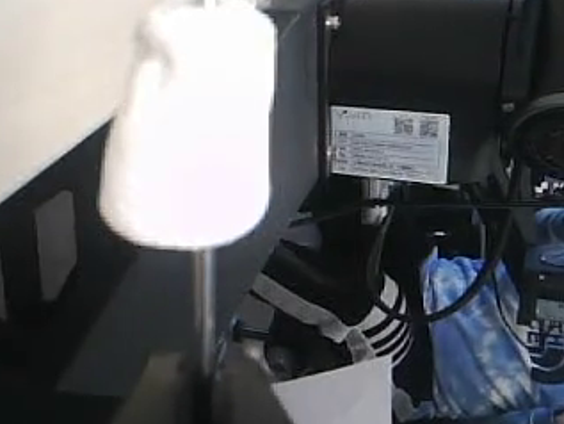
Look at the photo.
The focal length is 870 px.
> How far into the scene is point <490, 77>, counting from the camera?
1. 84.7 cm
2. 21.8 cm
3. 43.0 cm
3. 43.0 cm
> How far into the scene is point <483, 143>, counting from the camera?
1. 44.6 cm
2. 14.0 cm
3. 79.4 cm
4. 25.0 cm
1. 44.6 cm
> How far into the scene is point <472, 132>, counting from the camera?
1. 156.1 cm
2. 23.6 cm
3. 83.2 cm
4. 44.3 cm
4. 44.3 cm
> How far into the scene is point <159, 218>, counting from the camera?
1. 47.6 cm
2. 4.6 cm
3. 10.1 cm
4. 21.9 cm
3. 10.1 cm
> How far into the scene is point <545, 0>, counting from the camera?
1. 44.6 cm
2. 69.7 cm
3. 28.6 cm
1. 44.6 cm
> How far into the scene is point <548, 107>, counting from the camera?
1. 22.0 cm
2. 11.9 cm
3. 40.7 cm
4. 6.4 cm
3. 40.7 cm
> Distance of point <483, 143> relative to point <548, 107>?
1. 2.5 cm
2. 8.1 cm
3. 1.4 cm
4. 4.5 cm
4. 4.5 cm
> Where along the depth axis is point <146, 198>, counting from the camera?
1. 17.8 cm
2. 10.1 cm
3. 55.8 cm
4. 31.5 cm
2. 10.1 cm
